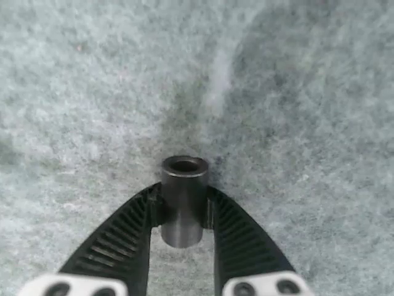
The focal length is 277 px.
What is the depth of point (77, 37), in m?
0.103
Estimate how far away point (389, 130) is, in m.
0.112
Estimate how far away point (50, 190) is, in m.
0.130
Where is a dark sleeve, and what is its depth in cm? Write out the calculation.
Position in the image: (183, 213)
Edges: (184, 155), (184, 248)
Apparent span = 248 - 155 = 93 px
Actual span ≈ 3.9 cm
Depth = focal length * actual span / apparent span = 277 * 3.9 / 93 = 11.6 cm
